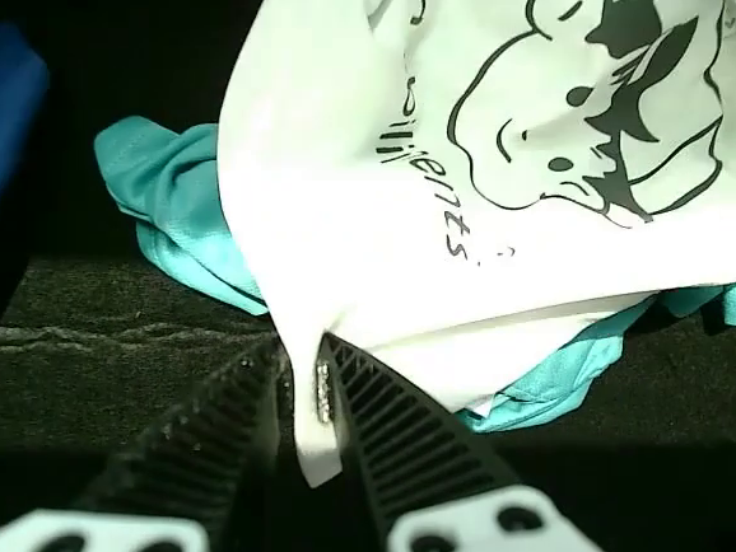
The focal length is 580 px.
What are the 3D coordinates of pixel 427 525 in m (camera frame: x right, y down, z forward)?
(0.008, 0.033, 0.077)

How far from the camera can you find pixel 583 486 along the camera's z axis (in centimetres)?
25.7

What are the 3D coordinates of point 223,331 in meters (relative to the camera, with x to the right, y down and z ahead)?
(-0.060, 0.023, 0.241)

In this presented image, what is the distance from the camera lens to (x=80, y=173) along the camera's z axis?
230mm

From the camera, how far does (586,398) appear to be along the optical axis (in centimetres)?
25.0

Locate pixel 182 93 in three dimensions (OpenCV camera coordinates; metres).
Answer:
(-0.073, -0.072, 0.228)

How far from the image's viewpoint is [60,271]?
0.770ft

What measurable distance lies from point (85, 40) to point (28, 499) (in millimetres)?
192

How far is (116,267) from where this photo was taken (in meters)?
0.236

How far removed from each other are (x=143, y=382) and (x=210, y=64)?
13.3 cm

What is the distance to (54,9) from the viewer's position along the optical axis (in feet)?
0.725

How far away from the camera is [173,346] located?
241mm

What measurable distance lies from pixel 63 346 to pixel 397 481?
0.652 ft

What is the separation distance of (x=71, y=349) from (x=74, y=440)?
0.131ft

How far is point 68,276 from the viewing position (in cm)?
23.5

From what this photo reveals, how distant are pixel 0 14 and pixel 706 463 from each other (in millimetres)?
345

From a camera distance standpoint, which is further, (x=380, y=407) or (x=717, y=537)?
(x=717, y=537)

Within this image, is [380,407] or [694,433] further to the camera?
[694,433]

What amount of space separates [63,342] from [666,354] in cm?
25.3

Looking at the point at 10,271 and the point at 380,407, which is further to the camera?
the point at 10,271

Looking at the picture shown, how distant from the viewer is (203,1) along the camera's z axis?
0.223m
